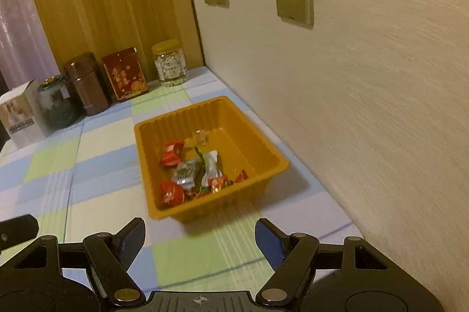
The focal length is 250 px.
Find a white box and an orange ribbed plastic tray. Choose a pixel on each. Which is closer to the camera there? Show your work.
White box: at (19, 111), depth ≈ 63.5 cm
Orange ribbed plastic tray: at (240, 144), depth ≈ 48.2 cm
Compare the depths: 48.2 < 63.5
Closer: orange ribbed plastic tray
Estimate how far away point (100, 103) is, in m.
0.75
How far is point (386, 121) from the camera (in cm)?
21.5
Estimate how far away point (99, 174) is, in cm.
52.9
